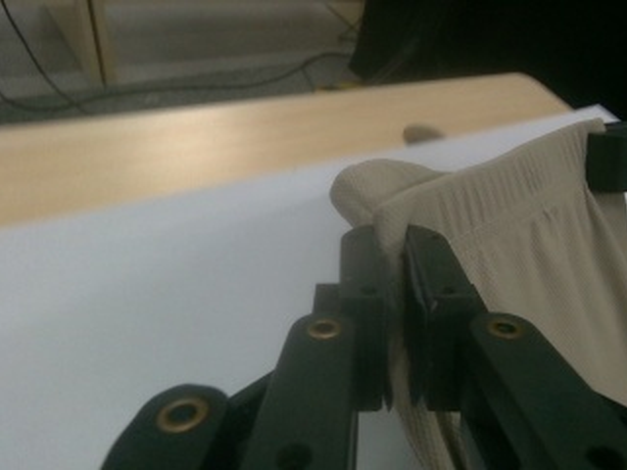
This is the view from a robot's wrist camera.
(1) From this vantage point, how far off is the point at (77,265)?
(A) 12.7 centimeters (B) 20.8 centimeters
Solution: (B)
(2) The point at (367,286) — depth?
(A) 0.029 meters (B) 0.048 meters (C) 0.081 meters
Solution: (C)
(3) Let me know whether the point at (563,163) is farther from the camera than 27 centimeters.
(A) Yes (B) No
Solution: (B)
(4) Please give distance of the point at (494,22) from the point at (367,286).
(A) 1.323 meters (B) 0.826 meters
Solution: (A)
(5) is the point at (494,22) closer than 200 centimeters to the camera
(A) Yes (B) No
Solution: (A)
